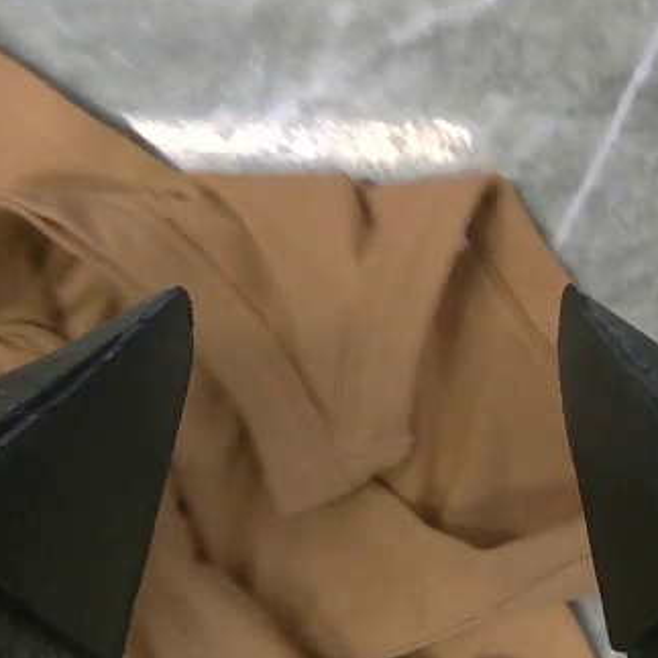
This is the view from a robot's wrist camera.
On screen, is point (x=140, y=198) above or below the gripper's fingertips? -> above
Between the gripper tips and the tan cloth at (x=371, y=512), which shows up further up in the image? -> the gripper tips
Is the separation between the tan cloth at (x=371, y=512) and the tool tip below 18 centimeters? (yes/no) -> yes
